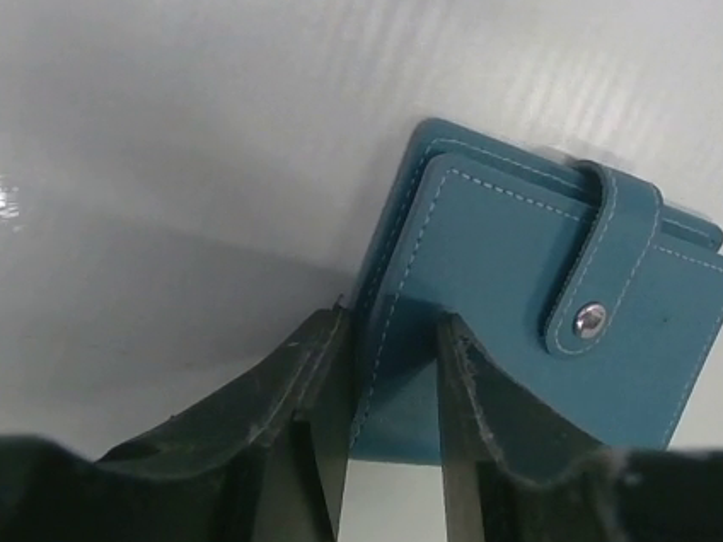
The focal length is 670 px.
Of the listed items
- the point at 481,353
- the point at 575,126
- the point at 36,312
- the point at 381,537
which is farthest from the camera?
the point at 381,537

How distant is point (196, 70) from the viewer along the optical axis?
12.4cm

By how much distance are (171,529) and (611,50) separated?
146mm

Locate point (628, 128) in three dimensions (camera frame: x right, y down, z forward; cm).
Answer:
(6.8, -3.6, 16.3)

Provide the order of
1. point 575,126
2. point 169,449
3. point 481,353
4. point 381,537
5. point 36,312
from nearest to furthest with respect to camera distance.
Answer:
point 169,449, point 481,353, point 36,312, point 575,126, point 381,537

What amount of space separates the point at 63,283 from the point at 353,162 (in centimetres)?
6.1

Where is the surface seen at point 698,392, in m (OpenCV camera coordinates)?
(0.113, 0.041, 0.217)

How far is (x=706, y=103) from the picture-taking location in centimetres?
17.0

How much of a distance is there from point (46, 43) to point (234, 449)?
8.1 centimetres

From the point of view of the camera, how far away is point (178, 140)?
0.13 metres

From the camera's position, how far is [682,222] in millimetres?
177

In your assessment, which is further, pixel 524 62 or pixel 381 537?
pixel 381 537

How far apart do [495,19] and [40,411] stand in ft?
0.41

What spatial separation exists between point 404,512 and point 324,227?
0.289ft

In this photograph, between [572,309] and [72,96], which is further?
[572,309]

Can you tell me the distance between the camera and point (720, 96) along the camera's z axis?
17.0 cm

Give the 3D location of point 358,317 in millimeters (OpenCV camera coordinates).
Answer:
(0, 11, 157)

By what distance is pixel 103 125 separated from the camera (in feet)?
0.40

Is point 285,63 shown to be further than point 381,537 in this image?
No

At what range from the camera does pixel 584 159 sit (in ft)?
0.53

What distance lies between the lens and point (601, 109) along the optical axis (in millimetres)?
158

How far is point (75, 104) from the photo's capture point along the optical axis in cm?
12.0
